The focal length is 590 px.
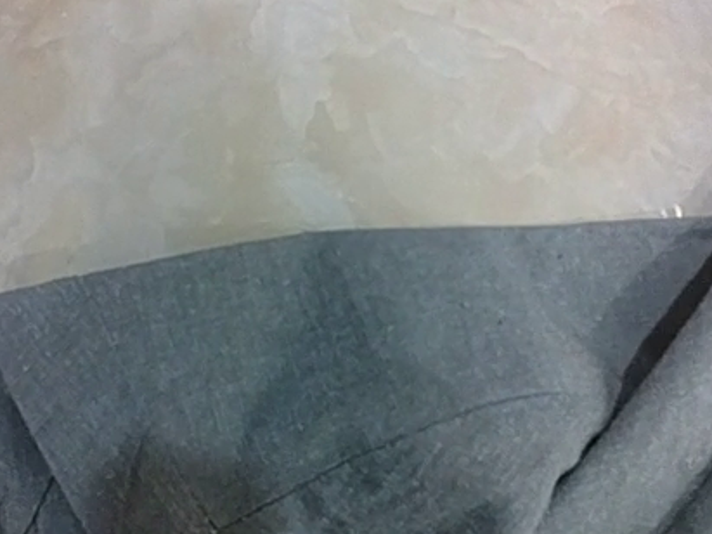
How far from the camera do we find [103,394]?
109 millimetres

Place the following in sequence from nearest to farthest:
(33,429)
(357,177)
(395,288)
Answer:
(33,429) < (395,288) < (357,177)

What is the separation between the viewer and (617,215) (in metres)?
0.17

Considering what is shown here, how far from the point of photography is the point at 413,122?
6.67 inches

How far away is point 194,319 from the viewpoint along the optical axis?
124mm

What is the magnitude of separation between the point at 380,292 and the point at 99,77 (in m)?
0.10

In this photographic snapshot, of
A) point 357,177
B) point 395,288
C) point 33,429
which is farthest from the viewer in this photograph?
point 357,177

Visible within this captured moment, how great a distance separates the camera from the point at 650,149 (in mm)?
186

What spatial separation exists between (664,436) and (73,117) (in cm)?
17.6

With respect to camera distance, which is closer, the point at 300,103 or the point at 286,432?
the point at 286,432

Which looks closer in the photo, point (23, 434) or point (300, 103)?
point (23, 434)

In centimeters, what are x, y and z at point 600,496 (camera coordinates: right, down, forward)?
(5.5, 5.0, 11.7)

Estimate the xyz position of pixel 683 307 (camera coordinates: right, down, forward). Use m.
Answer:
(0.098, 0.011, 0.158)

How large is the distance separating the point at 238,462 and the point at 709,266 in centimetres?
14.8

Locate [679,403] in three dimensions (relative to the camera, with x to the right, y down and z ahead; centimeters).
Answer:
(7.9, 3.2, 12.5)

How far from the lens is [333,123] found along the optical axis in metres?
0.17

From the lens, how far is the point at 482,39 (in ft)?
0.61

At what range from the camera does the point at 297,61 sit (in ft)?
0.56

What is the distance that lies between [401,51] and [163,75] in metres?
0.07

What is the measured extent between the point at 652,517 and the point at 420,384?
0.07m

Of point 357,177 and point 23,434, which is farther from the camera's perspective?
point 357,177

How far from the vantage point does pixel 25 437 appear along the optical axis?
108 mm
